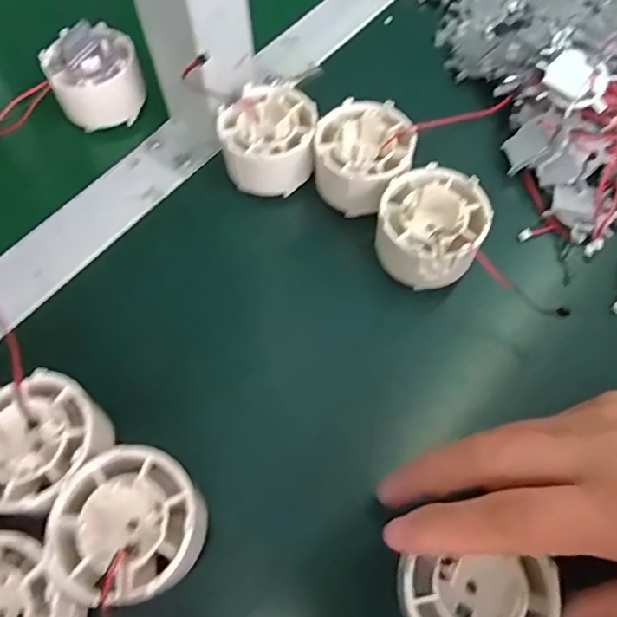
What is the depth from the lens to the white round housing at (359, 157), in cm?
29.8
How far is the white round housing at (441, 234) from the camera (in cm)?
27.6
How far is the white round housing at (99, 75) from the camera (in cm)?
33.6
